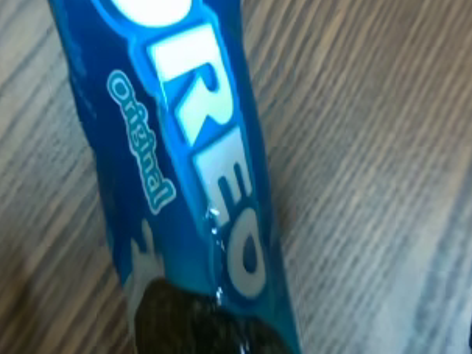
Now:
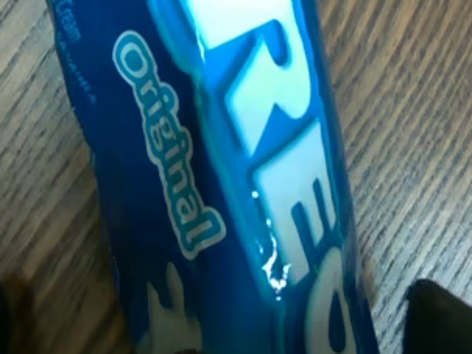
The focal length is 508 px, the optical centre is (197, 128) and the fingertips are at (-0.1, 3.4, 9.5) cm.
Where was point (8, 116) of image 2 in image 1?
[33, 129]
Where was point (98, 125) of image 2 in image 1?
[98, 131]
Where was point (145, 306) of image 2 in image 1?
[129, 253]
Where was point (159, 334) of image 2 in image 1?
[139, 271]
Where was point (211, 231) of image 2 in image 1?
[167, 194]
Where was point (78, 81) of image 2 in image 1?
[85, 103]
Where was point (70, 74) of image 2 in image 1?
[79, 98]
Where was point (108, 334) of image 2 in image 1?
[105, 288]
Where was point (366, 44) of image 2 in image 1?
[293, 74]
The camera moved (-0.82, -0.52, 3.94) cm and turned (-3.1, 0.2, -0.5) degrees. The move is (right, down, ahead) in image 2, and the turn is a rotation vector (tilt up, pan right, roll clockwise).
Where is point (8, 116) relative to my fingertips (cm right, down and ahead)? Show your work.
In image 1: (33, 129)
Lens distortion: small
Without the rotation = (33, 129) rotated by (3.1, -0.2, 0.5) degrees = (31, 100)
Disparity in x = 31 - 8 = 23 px
Pixels from centre = 31 - 197 = -166 px
Depth = (focal length * move right - pixels from centre * move ahead) / disparity = (508 * (-0.82) - (-166) * 3.94) / 23 = (-416.56 - (-654.04)) / 23 = 237.48 / 23 = 10.3 cm
Right of the camera = (x - centre x) * depth / focal length = (8 - 197) * 10.3 / 508 = -3.8 cm
Down from the camera = (y - centre y) * depth / focal length = (116 - 128) * 10.3 / 508 = -0.2 cm
From the fingertips = (right, down, depth) - fingertips = (-3.8, -0.2, 10.3) - (-0.1, 3.4, 9.5) = (-3.7, -3.6, 0.8) cm
Between the fingers? no
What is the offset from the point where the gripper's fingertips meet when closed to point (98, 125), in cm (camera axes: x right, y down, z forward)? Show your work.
In image 1: (98, 131)
Lens distortion: small
Without the rotation = (98, 131) rotated by (3.1, -0.2, 0.5) degrees = (96, 103)
Disparity in y = 103 - 125 = -22 px
Pixels from centre = 103 - 128 = -25 px
Depth = (focal length * move down - pixels from centre * move ahead) / disparity = (508 * (-0.52) - (-25) * 3.94) / (-22) = (-264.16 - (-98.5)) / (-22) = -165.66 / (-22) = 7.5 cm
Right of the camera = (x - centre x) * depth / focal length = (98 - 197) * 7.5 / 508 = -1.5 cm
Down from the camera = (y - centre y) * depth / focal length = (125 - 128) * 7.5 / 508 = 0.0 cm
From the fingertips = (right, down, depth) - fingertips = (-1.5, 0.0, 7.5) - (-0.1, 3.4, 9.5) = (-1.4, -3.4, -2.0) cm
Between the fingers? no
